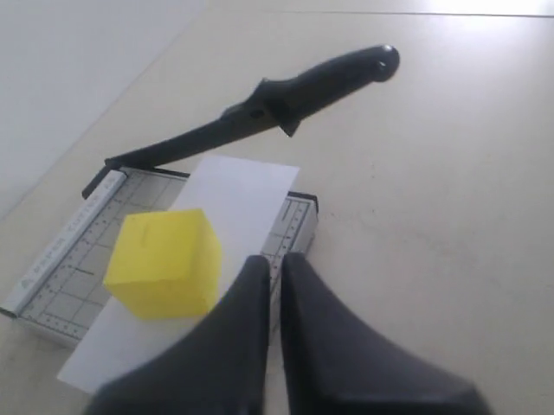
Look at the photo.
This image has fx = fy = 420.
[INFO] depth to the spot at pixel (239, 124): 13.6 inches
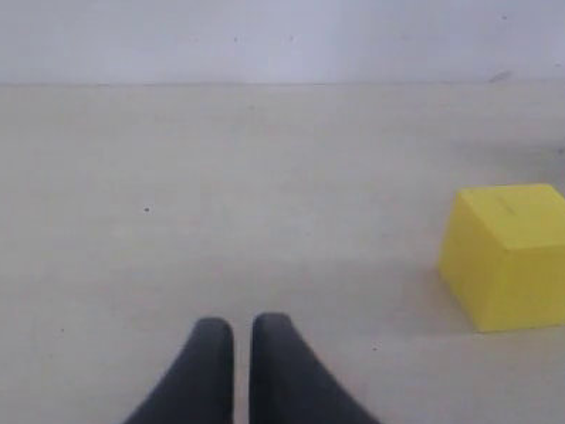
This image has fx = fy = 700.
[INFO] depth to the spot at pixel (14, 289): 15.7 inches
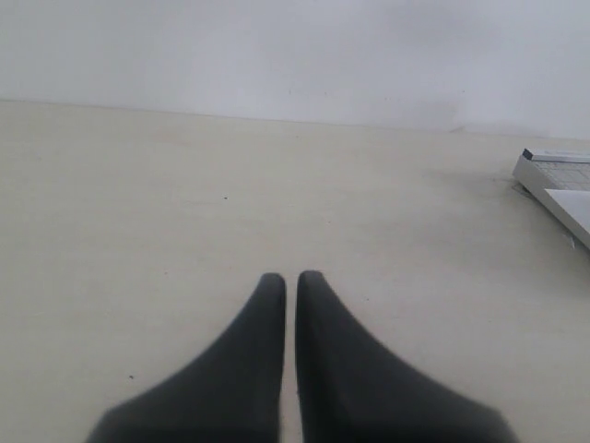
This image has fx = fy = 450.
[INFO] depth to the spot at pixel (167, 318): 13.4 inches
